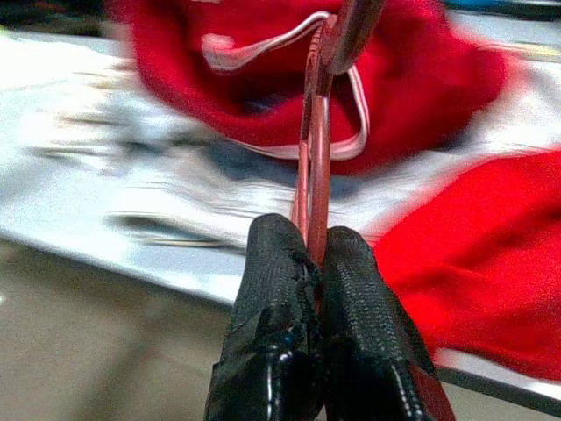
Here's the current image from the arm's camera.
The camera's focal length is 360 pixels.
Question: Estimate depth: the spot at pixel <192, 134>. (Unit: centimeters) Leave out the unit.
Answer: 33.7

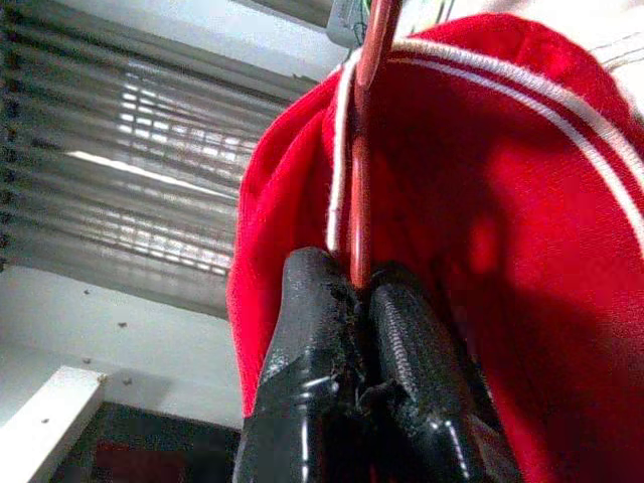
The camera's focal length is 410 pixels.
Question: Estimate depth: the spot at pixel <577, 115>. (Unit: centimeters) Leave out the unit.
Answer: 10.8

